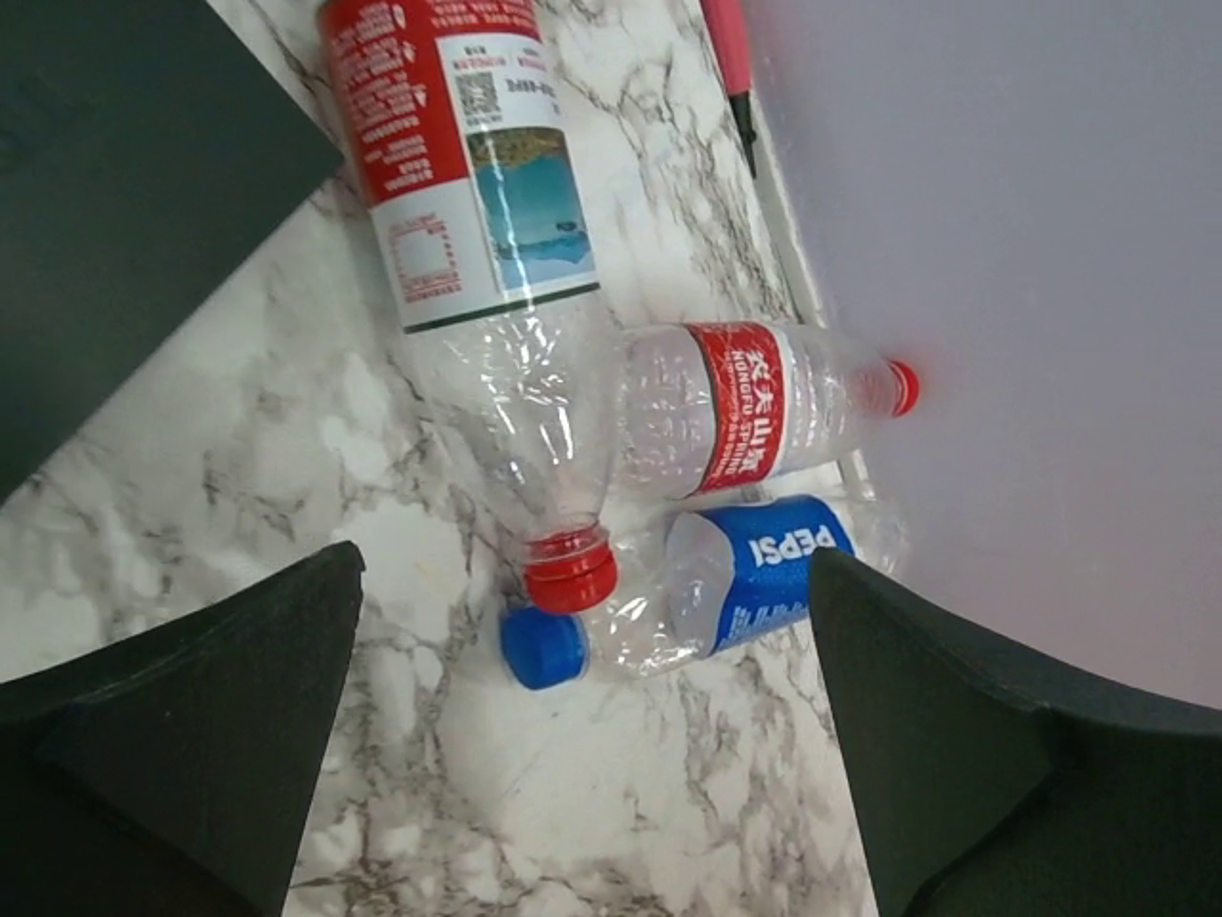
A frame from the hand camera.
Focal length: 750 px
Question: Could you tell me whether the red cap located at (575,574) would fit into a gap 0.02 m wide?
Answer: no

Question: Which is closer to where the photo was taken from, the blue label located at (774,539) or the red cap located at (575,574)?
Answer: red cap

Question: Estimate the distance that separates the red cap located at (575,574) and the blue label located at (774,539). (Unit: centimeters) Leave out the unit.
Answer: 11.4

